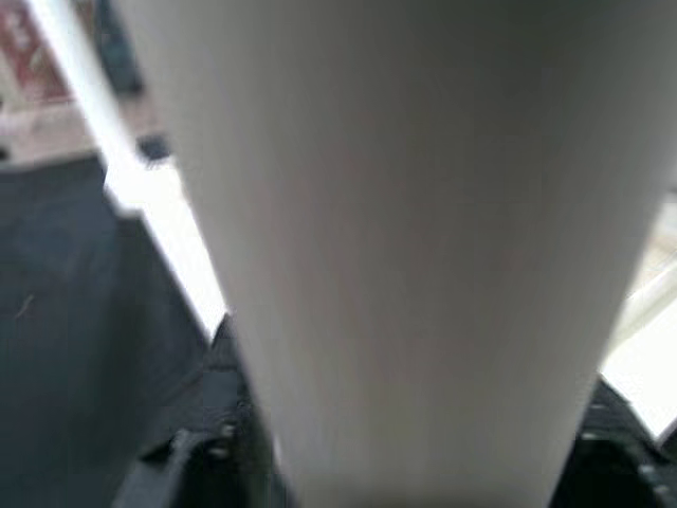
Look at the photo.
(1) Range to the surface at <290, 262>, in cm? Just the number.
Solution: 4.9
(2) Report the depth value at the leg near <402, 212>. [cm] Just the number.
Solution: 4.3
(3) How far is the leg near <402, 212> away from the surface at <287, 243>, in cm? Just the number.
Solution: 1.3
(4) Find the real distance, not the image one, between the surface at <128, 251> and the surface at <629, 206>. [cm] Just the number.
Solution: 43.4
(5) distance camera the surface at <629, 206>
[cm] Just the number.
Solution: 4.4
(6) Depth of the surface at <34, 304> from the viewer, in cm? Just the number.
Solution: 36.1
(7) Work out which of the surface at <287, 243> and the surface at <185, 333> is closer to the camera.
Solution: surface at <287, 243>
